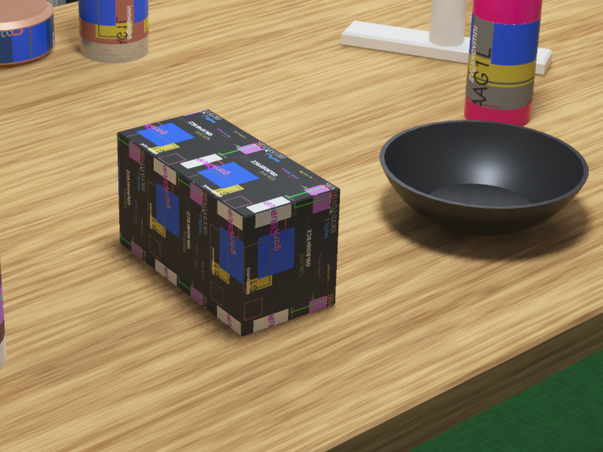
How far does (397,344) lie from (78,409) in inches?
6.88

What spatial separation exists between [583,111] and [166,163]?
38.6cm

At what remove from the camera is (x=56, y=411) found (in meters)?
0.777

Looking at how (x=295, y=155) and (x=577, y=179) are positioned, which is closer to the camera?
(x=577, y=179)

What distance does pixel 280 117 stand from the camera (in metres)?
1.107

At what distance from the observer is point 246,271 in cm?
82.6

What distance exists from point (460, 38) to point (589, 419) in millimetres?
1251

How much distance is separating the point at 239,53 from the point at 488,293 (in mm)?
393

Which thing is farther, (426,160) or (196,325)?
(426,160)

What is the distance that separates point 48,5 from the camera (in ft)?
3.919

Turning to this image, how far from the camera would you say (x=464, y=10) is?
1.199 metres

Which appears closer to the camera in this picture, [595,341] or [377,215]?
[595,341]

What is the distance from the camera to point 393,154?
98.7 centimetres

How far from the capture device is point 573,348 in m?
0.876

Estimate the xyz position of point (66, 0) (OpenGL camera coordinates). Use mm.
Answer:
(-422, 406, -2848)

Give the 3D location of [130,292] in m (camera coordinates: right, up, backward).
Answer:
(-0.095, -0.037, -0.882)

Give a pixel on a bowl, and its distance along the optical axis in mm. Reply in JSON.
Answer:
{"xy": [482, 175], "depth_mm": 1014}

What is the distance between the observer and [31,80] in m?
1.153
